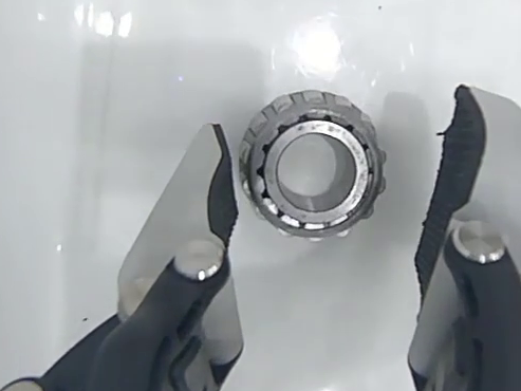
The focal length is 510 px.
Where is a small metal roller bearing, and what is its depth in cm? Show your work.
Pixel: (313, 173)
Edge pixels: (311, 91), (311, 238)
Size in pixels = 238 - 91 = 147 px
Real size: about 3.6 cm
Distance from the camera = focal length * real size / size in pixels = 510 * 3.6 / 147 = 12.5 cm
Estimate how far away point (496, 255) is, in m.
0.084
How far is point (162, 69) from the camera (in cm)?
13.2
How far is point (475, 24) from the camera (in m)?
0.139
